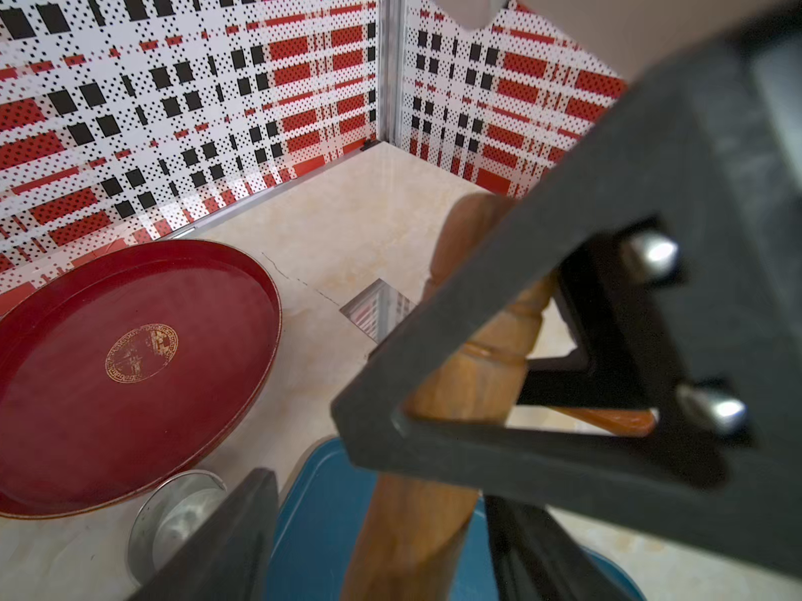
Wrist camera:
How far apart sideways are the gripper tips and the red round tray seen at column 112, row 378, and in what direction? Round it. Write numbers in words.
left twenty-seven centimetres

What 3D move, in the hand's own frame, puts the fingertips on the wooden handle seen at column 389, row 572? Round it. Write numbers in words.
right zero centimetres, then down zero centimetres, then back two centimetres

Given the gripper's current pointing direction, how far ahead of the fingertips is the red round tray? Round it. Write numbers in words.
twenty-one centimetres

